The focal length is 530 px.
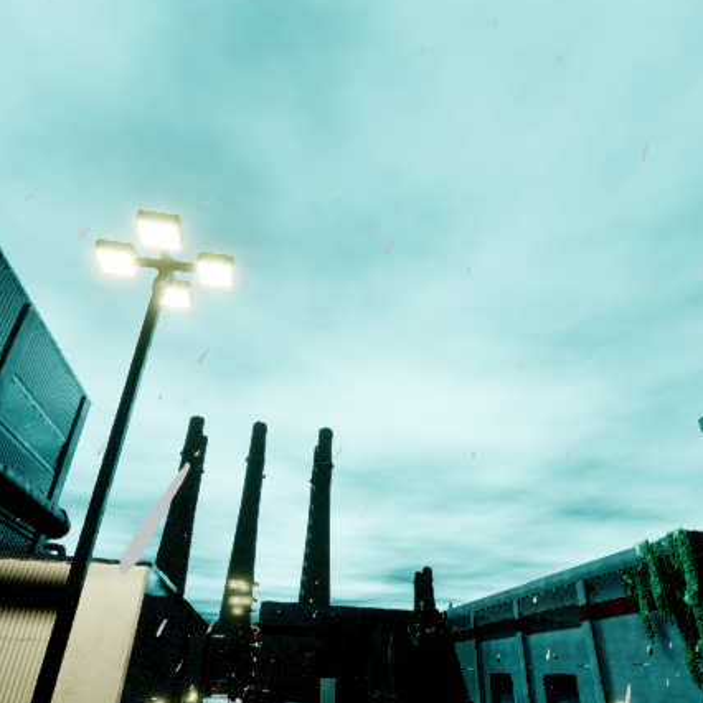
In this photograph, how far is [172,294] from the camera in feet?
33.8

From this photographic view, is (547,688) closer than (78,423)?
No

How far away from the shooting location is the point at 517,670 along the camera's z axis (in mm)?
46324

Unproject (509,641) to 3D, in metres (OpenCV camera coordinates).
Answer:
(13.95, 25.67, 48.33)

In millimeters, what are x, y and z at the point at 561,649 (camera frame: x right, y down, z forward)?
(15373, 21760, 39931)

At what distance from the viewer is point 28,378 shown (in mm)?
20762

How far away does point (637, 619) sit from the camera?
1272 inches

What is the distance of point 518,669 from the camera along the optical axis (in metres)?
46.1

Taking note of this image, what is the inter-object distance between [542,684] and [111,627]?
145ft

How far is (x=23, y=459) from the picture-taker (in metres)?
21.2

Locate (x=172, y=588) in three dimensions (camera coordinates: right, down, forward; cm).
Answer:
(-369, 482, 1092)

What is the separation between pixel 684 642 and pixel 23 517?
3248 cm

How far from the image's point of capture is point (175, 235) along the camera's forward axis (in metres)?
8.86

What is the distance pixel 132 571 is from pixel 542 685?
145 feet

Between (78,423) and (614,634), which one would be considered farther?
(614,634)

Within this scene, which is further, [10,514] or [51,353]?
[51,353]

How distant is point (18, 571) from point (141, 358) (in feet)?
13.0

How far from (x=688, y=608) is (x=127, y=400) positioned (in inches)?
1256

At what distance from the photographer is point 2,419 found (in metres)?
19.2

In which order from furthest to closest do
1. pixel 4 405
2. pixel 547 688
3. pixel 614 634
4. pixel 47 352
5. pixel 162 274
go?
1. pixel 547 688
2. pixel 614 634
3. pixel 47 352
4. pixel 4 405
5. pixel 162 274

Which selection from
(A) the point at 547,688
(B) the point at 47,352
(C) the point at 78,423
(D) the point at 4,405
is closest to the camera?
(D) the point at 4,405

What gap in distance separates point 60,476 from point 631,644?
3352 cm

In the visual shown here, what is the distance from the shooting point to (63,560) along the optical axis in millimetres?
8519
